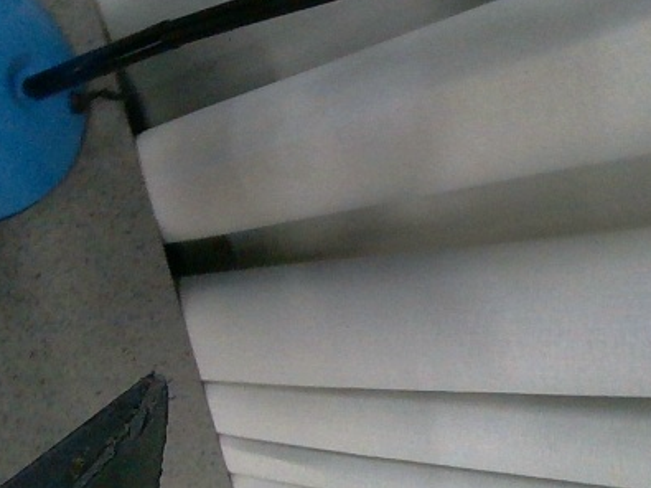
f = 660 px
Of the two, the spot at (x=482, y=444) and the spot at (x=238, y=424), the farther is the spot at (x=238, y=424).
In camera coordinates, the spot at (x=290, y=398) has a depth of 37.0 cm.
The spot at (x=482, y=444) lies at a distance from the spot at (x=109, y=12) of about 32.5 cm.
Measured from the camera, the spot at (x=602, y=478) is 24.2 cm away.
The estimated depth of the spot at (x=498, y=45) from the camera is 23.7 cm.
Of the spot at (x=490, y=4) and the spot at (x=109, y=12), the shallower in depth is the spot at (x=490, y=4).
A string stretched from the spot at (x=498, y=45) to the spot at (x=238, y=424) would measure 28.0 cm.
